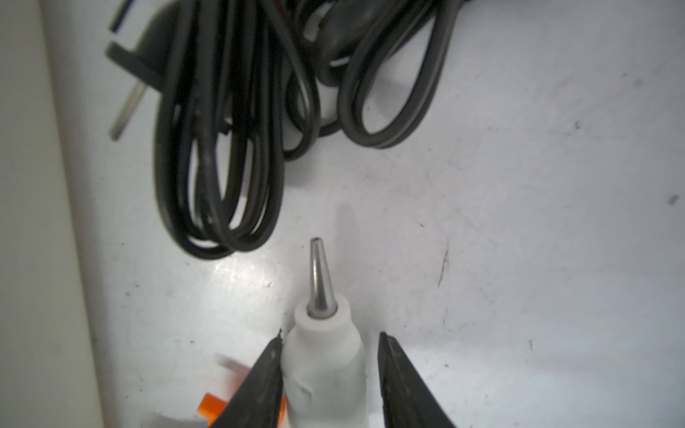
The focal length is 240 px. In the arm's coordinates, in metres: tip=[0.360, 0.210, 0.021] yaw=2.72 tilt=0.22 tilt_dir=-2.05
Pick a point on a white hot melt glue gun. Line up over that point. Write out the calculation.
White hot melt glue gun: pixel (326, 370)
Spot straight below the gripper: (334, 350)
Gap right in the picture ≈ -0.003 m
Gap up in the picture ≈ 0.007 m, ignoring height (the point only appears below the landing spot because of the viewpoint)
Picture right, in the arm's axes = (cos(yaw), sin(yaw)) = (cos(2.72), sin(2.72)) = (-0.912, 0.409)
Picture up, in the arm's axes = (-sin(yaw), cos(yaw)) = (-0.409, -0.912)
Move = gap right × picture right + gap up × picture up = -0.003 × (-0.912, 0.409) + 0.007 × (-0.409, -0.912) = (0.000, -0.008) m
New position = tip + move = (0.360, 0.210) + (0.000, -0.008) = (0.360, 0.202) m
Length of the move = √(0.000² + (-0.008)²) = 0.008 m
Lined up before the move (within 0.02 m)? 0.008 < 0.02, so yes
